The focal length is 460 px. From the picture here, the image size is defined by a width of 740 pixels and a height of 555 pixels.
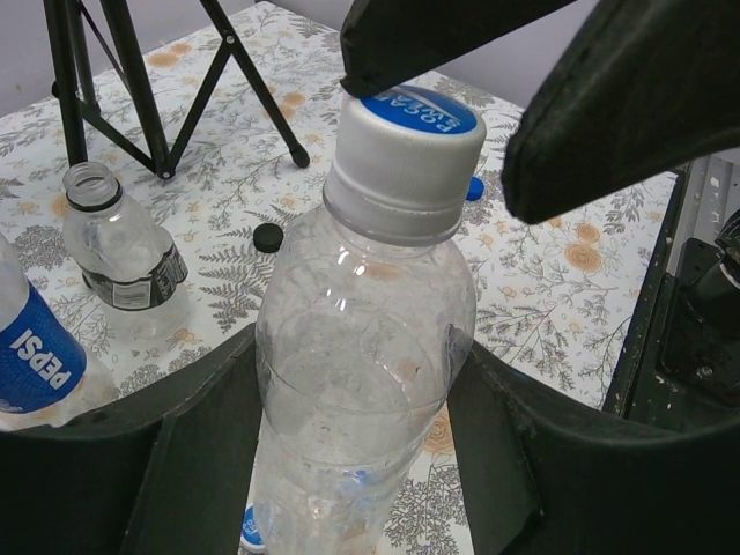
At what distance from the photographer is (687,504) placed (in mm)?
43

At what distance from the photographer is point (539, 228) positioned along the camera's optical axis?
0.501 metres

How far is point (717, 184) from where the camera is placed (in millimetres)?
585

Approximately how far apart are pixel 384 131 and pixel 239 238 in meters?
0.386

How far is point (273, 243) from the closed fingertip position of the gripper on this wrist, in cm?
30.1

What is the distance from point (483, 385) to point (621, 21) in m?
0.074

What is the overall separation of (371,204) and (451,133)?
0.065 ft

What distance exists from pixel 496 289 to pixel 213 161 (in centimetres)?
33.9

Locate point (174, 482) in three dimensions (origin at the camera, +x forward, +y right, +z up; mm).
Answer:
(74, -31, -33)

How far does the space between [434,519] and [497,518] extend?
252mm

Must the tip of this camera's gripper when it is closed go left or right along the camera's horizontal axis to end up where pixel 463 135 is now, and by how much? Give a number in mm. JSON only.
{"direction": "right", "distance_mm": 20}

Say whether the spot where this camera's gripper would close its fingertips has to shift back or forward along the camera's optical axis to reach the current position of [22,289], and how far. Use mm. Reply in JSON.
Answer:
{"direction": "forward", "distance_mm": 73}

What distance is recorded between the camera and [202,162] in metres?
0.509

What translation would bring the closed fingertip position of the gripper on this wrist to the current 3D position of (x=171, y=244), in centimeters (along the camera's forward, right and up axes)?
(17.8, -13.6, 4.5)

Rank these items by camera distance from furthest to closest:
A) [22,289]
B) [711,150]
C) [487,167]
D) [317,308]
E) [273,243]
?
[487,167] > [273,243] > [22,289] > [317,308] > [711,150]

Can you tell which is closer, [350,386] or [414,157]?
[414,157]

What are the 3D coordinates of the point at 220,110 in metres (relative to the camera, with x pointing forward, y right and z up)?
(0.570, -0.178, 0.216)

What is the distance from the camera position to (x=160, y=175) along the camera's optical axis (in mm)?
467

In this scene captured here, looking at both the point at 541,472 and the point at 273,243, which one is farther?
the point at 273,243

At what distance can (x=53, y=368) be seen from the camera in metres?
0.254

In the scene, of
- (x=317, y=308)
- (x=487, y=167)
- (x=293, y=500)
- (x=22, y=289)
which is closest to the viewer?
(x=317, y=308)

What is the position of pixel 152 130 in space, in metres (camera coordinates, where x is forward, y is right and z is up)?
(0.429, -0.199, 0.145)

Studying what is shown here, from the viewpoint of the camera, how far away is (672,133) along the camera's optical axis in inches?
2.08

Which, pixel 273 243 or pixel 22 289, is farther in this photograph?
pixel 273 243

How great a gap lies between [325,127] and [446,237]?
51.2 centimetres

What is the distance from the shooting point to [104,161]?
1.621 ft

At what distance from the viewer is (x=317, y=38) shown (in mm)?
710
